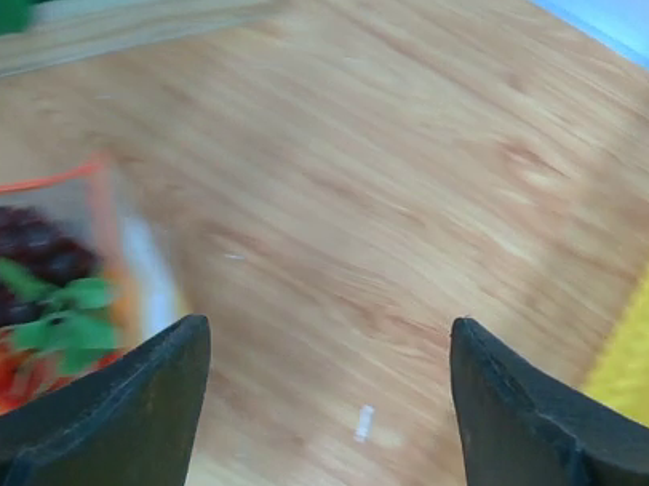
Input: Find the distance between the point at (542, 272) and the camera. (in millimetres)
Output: Approx. 494 millimetres.
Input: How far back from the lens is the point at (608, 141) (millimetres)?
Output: Approx. 536 millimetres.
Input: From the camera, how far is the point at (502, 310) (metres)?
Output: Approx. 0.481 metres.
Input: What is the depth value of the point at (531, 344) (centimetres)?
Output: Approx. 47.6 centimetres.
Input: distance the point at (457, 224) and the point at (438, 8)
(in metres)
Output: Approx. 0.203 metres.
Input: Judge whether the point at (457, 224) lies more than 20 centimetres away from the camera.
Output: Yes.
